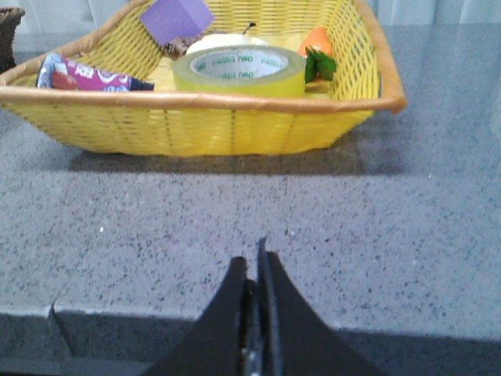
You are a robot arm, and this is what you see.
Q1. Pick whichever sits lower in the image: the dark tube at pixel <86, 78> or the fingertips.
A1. The fingertips.

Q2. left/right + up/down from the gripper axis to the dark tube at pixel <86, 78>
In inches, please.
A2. 4.9 in left, then 1.5 in up.

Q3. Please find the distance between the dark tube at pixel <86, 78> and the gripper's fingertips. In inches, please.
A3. 9.3 in.

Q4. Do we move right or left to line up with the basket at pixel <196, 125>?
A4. Left.

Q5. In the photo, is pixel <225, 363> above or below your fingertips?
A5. Below.

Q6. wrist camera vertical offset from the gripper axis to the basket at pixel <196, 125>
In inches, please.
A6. 0.5 in up.

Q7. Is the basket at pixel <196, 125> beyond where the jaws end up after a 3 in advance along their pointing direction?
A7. Yes.

